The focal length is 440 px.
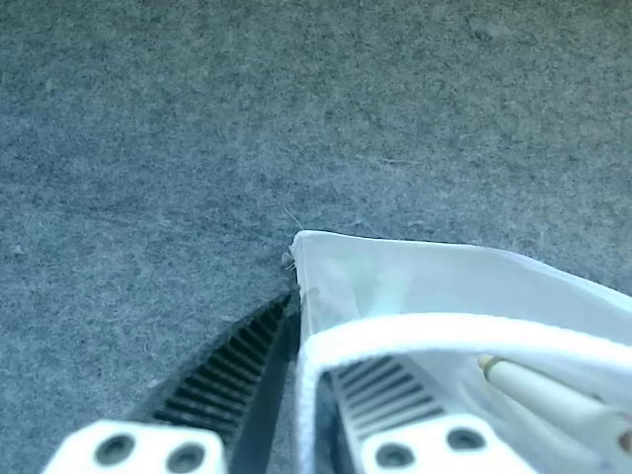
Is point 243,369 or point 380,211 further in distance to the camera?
point 380,211

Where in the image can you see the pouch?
(444, 282)

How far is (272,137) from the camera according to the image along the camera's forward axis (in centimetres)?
23.7

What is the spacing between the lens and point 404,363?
0.103m

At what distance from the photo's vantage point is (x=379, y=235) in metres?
0.239

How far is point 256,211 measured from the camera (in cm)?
23.6

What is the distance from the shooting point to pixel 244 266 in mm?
235

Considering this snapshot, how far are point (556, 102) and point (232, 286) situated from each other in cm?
20.2

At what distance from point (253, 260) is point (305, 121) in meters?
0.079

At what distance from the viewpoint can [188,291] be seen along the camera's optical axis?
0.233 m

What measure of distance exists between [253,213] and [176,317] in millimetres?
67

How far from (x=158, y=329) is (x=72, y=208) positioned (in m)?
0.076

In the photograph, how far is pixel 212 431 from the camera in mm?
81

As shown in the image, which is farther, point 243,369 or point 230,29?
point 230,29

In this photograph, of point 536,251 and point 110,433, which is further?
point 536,251

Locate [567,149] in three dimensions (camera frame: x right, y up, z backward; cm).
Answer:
(13.9, 4.4, -24.5)

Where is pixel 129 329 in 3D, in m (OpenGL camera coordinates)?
(-0.094, -0.051, -0.231)

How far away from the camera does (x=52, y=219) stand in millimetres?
232
